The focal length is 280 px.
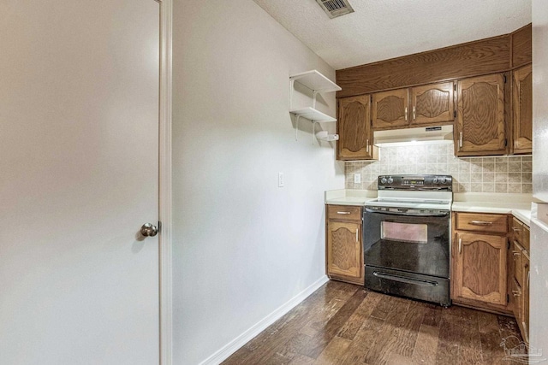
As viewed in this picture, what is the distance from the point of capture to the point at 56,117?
1.04 m

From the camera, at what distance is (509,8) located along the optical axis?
84.0 inches

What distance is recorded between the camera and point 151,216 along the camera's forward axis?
4.47ft

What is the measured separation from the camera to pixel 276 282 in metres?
2.33

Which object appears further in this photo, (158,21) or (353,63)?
(353,63)

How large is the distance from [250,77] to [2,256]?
1642 mm

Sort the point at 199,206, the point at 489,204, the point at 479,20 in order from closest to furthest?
the point at 199,206 → the point at 479,20 → the point at 489,204

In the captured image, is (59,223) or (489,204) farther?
(489,204)

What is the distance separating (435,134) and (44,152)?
307 cm

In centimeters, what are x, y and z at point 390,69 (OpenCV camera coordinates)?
(126, -122, 306)

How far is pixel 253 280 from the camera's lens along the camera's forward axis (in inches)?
81.0

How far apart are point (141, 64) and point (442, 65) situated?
2808 mm

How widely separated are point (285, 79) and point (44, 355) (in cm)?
225

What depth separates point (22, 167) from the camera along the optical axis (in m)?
0.97

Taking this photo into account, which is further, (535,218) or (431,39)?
(431,39)

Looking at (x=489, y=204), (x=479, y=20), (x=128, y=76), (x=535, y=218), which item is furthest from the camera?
(x=489, y=204)

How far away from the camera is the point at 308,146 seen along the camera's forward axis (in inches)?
111

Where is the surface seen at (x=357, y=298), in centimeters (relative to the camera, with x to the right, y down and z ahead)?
(80, 111, 271)

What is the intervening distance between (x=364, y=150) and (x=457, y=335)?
1.90 metres

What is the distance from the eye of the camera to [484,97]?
104 inches

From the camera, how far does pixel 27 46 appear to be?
976mm

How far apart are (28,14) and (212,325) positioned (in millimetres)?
1693

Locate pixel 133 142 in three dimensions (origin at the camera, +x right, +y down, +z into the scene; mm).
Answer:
(-633, -181, 1277)
